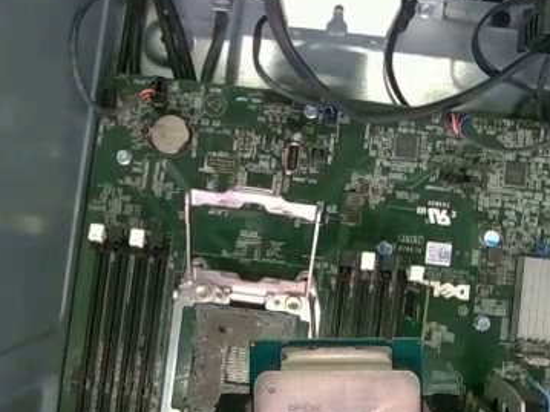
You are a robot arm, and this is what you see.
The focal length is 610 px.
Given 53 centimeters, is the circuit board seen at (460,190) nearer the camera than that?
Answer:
Yes.
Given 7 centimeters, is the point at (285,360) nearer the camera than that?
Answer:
No.
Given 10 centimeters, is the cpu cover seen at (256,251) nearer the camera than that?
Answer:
No.
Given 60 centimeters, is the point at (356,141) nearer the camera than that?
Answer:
Yes.
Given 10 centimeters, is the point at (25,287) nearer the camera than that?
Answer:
No.
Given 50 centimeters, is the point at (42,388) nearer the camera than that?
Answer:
Yes.
